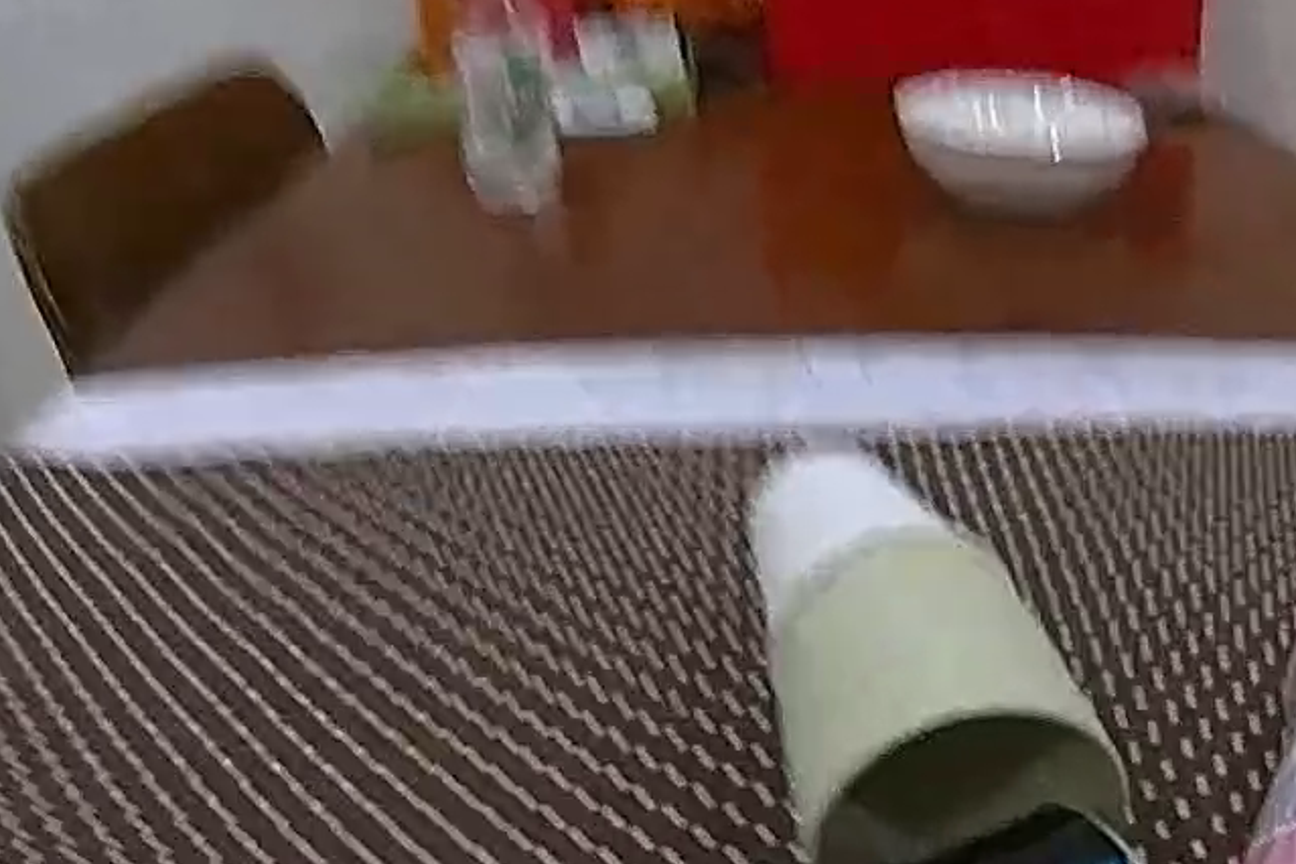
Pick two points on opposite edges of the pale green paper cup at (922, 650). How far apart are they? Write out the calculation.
Real size ≈ 6.9 cm
Edge pixels: (774, 682), (1040, 626)
Apparent size = √((1040 − 774)² + (682 − 626)²) = 272 px
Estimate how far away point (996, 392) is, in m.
0.568
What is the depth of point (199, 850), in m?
0.336
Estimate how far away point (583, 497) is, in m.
0.497
